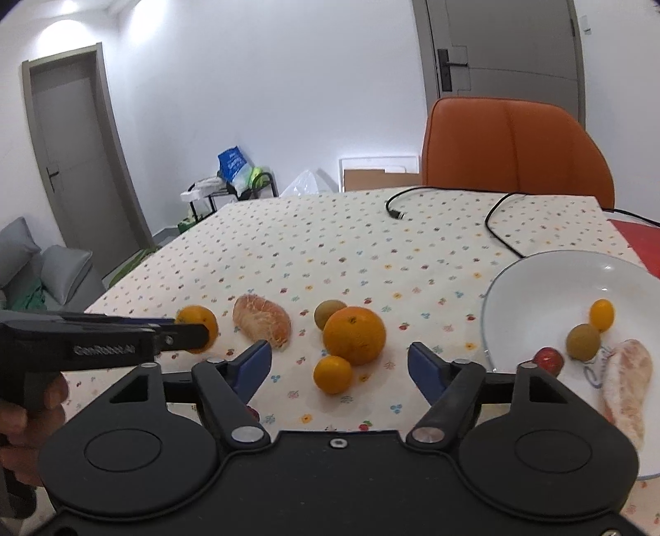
If this photo were printed and then turned round through a full circle, which side would the white plate at (544, 295) be on, left or right?
=> right
Facing the same way as the lens, would the white plate at (544, 295) be off to your right or left?
=> right
